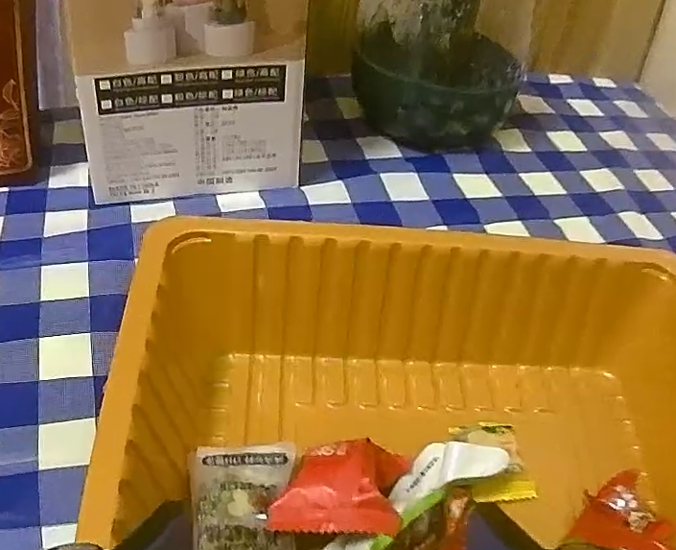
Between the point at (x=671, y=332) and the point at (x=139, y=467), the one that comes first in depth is the point at (x=139, y=467).
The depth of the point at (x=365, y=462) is 28 centimetres.
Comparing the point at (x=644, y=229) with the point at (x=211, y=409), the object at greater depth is the point at (x=644, y=229).
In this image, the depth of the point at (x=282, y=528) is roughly 25 centimetres.
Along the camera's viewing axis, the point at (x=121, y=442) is 24 centimetres out.
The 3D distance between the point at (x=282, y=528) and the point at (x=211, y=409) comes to 9 centimetres.
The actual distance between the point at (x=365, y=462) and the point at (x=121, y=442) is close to 10 centimetres.
